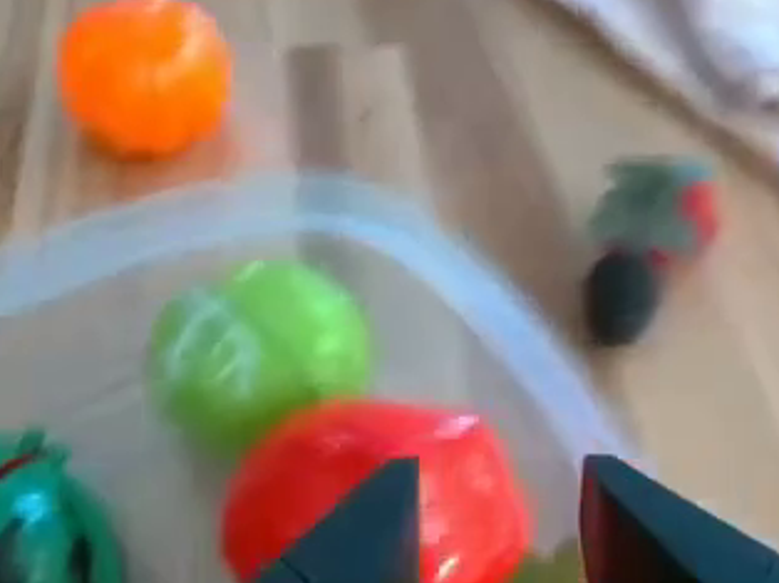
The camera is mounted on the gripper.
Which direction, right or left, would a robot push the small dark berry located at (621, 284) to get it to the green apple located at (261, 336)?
left
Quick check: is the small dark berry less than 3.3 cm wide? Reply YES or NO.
YES
